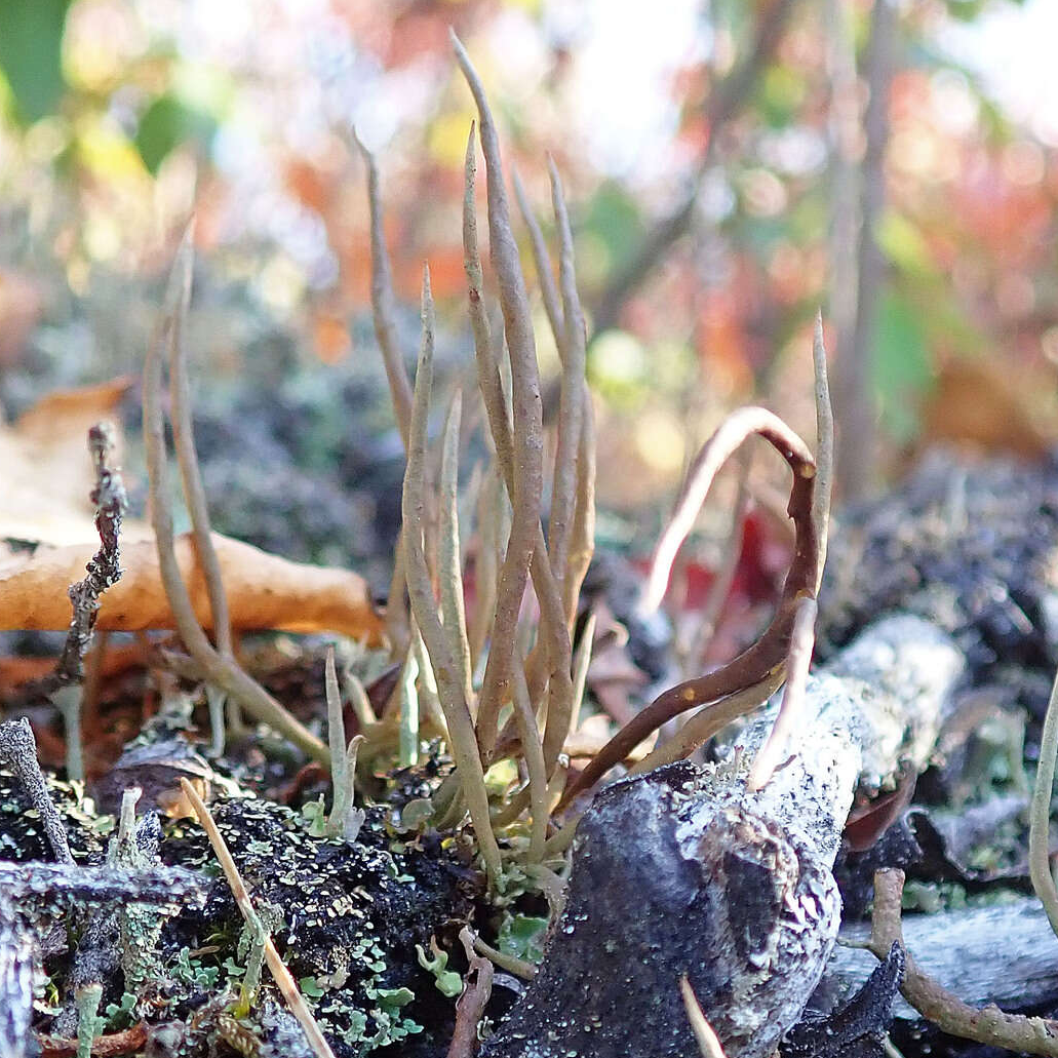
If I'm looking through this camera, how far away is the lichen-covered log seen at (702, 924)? It's about 13.8 cm away.
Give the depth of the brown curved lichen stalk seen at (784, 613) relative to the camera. Its depth is about 14.8 cm.
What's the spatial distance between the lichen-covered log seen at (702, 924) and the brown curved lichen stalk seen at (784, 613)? Straight line: 2.4 cm.
